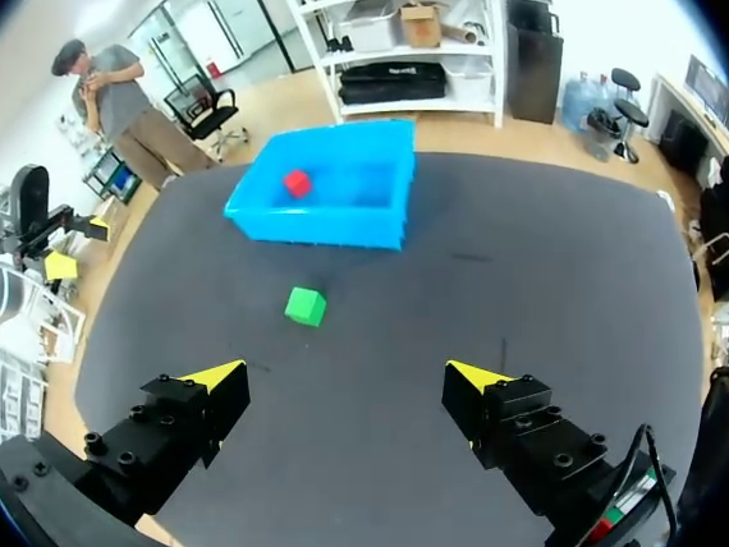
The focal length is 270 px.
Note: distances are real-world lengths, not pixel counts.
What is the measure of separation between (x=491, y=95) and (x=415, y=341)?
5.821ft

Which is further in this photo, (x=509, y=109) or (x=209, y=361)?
(x=509, y=109)

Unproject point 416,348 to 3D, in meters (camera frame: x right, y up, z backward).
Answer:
(0.050, -0.072, -0.253)

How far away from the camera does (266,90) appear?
2.619 m

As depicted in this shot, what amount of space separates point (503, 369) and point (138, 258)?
68.2 centimetres

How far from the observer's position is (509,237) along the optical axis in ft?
0.929

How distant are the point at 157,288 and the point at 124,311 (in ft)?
0.407

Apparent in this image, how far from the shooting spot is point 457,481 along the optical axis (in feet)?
0.591

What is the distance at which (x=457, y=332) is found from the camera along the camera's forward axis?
0.250m

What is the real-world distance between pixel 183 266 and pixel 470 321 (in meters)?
0.439

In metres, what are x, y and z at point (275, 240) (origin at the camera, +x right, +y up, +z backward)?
(-0.121, 0.045, -0.355)

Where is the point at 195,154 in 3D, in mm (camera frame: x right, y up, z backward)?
(-987, 705, -1249)

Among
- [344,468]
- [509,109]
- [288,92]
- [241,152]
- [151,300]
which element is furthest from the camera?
[288,92]

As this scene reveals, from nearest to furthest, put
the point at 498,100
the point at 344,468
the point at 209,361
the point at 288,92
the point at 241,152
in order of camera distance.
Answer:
the point at 344,468 → the point at 209,361 → the point at 498,100 → the point at 241,152 → the point at 288,92

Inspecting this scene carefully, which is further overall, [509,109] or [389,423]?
[509,109]

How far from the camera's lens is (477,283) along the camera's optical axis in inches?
10.57

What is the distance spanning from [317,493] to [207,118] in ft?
7.372

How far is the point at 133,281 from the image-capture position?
0.416m

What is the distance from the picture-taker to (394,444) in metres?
0.212

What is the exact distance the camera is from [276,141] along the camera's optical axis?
373 mm

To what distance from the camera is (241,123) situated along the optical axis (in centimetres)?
222.6

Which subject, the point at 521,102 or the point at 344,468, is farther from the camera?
the point at 521,102

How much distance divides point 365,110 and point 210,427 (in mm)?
1876
